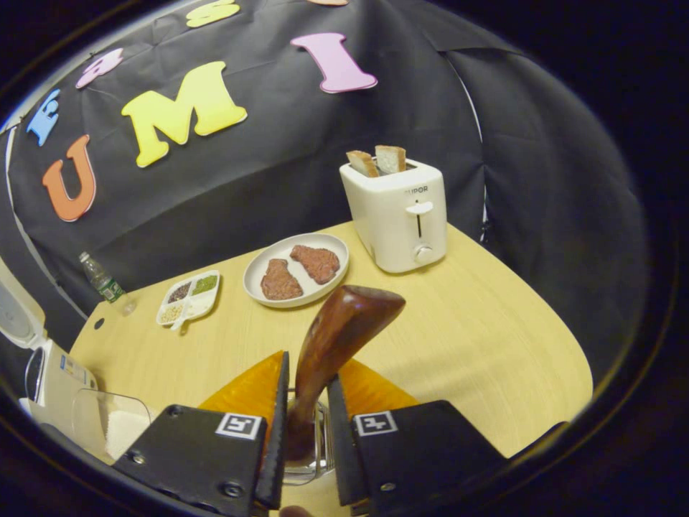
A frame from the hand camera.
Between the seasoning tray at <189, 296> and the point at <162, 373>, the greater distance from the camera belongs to the seasoning tray at <189, 296>.
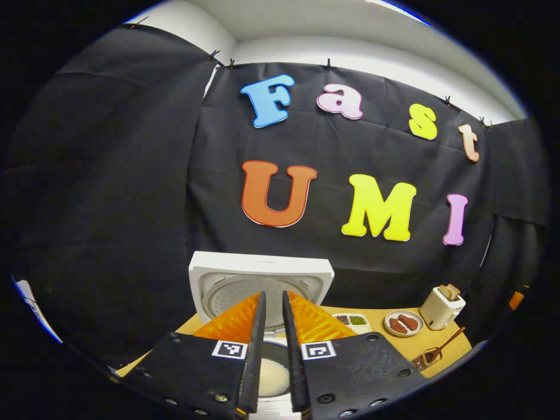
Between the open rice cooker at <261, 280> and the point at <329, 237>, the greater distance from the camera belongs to the point at <329, 237>.
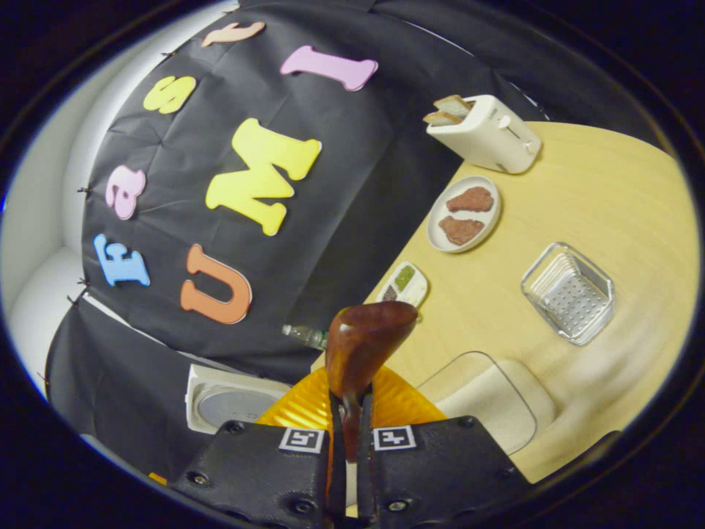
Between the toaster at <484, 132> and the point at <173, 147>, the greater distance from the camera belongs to the point at <173, 147>.
